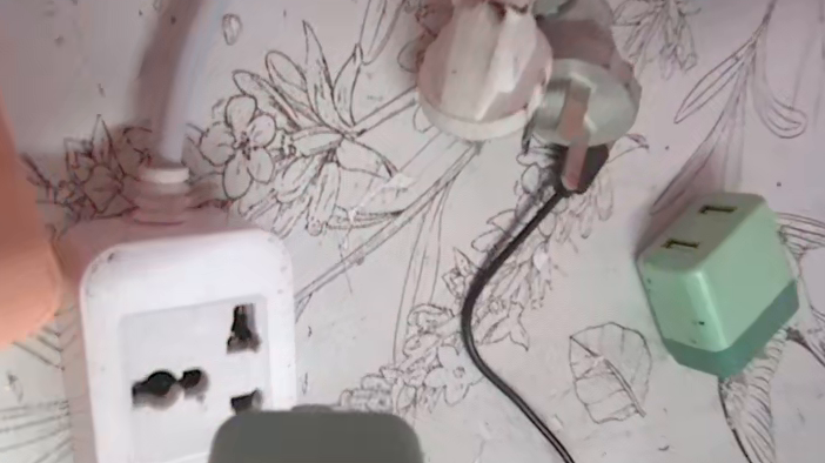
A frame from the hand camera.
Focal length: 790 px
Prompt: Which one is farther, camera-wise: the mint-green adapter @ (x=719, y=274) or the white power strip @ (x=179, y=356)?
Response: I think the mint-green adapter.

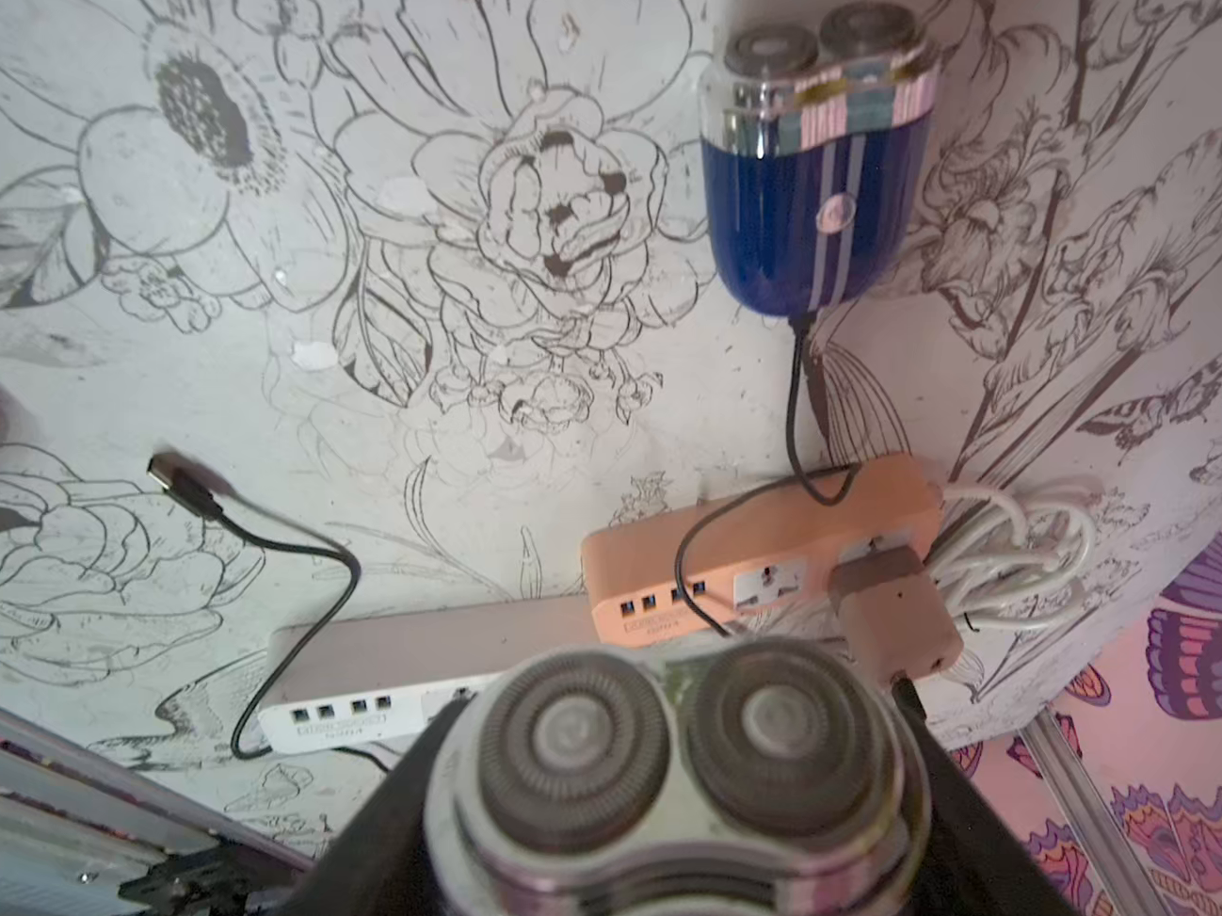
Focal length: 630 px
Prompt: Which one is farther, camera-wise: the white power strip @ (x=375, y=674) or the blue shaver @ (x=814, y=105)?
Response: I think the white power strip.

